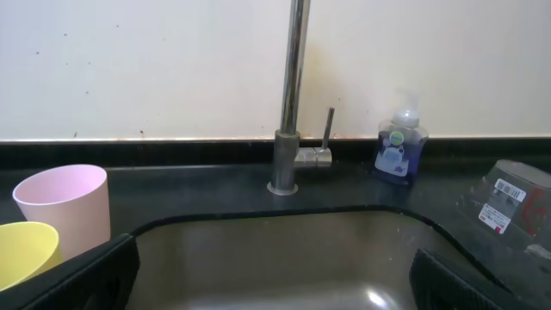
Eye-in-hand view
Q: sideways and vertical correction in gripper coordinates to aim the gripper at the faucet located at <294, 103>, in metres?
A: right by 0.021 meters; down by 0.049 meters
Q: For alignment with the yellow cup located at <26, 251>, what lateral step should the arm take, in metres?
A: left by 0.200 meters
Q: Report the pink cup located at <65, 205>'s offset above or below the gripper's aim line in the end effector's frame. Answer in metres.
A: down by 0.084 meters
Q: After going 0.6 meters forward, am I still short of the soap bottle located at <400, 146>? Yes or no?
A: no
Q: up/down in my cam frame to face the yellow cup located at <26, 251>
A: down
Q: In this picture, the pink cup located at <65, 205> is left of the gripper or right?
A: left
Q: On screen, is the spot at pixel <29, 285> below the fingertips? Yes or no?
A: yes
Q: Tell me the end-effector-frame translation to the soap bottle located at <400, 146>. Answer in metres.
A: right by 0.206 meters; down by 0.135 meters; forward by 0.358 meters
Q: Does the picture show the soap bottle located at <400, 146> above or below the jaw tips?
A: above
